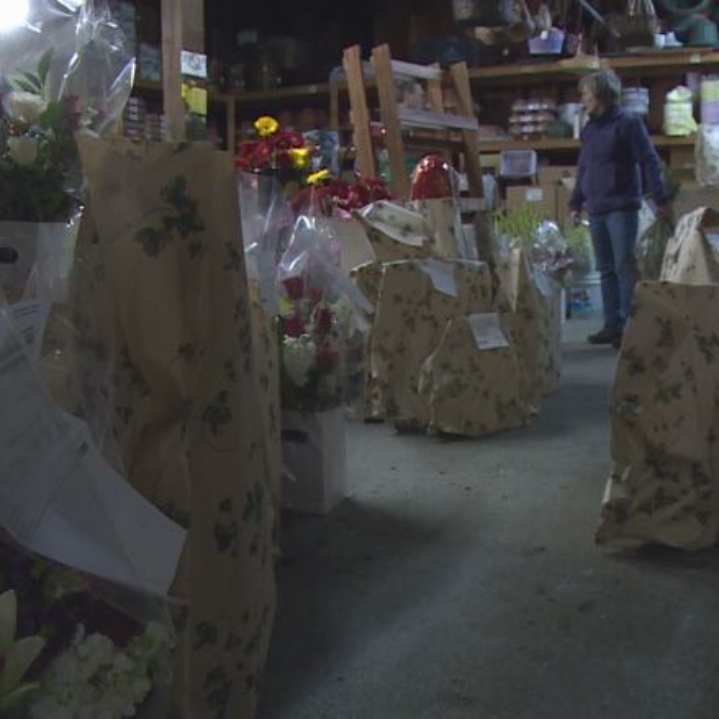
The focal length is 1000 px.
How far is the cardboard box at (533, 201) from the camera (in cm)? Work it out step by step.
Edge pixels: (504, 203), (567, 203)
Real size ≈ 41.5 cm
Size in pixels = 567 − 504 = 63 px
Depth = focal length × real size / size in pixels = 1000 × 41.5 / 63 = 658.7 cm
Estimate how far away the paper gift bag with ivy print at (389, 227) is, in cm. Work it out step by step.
Edge pixels: (363, 229), (431, 229)
Real size ≈ 20.3 cm
Size in pixels = 431 − 363 = 68 px
Depth = focal length × real size / size in pixels = 1000 × 20.3 / 68 = 298.5 cm
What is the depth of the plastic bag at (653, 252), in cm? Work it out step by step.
Edge pixels: (661, 216), (642, 280)
Real size ≈ 29.8 cm
Size in pixels = √((661 − 642)² + (280 − 216)²) = 67 px
Depth = focal length × real size / size in pixels = 1000 × 29.8 / 67 = 444.8 cm
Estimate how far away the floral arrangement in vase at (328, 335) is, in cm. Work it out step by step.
Edge pixels: (308, 275), (308, 411)
Real size ≈ 30.1 cm
Size in pixels = 411 − 275 = 136 px
Depth = focal length × real size / size in pixels = 1000 × 30.1 / 136 = 221.3 cm
